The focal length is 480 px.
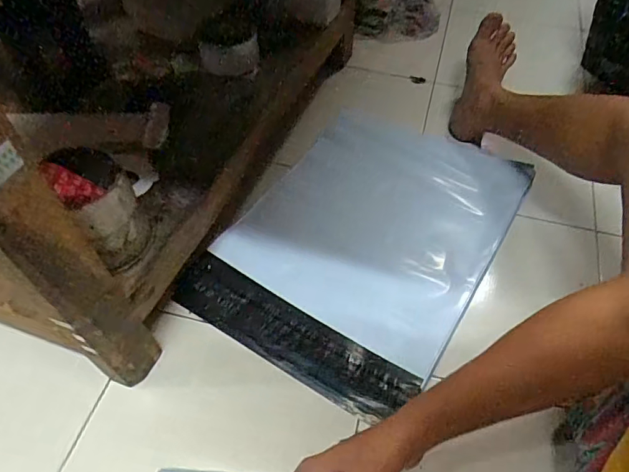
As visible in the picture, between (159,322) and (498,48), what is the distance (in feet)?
2.383

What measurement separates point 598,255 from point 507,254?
0.488 ft

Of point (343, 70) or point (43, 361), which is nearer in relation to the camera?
point (43, 361)

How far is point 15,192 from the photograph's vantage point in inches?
13.43

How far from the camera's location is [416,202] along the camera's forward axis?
744 millimetres

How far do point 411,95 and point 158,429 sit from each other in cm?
76.0

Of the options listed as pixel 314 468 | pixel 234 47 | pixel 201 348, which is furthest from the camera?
pixel 234 47

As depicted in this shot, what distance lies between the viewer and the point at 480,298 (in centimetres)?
64.5

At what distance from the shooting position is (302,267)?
2.187ft

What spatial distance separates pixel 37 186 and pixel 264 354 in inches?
12.90

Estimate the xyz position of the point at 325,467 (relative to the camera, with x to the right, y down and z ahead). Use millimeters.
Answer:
(11, 227, 459)

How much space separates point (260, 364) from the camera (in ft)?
1.942

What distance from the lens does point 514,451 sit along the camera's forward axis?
521 millimetres

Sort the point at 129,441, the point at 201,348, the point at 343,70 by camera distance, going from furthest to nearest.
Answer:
the point at 343,70
the point at 201,348
the point at 129,441

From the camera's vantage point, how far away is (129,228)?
1.648ft

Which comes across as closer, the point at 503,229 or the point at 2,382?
the point at 2,382

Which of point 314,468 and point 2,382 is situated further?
point 2,382

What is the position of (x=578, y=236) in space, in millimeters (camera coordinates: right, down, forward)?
(415, 0, 716)

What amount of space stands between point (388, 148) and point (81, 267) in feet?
1.667

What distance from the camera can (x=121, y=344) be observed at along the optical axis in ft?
1.678

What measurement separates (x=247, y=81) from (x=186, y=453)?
504 mm

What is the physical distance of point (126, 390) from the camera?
0.578m

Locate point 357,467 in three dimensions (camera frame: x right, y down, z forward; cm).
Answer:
(4.0, 21.1, 42.3)
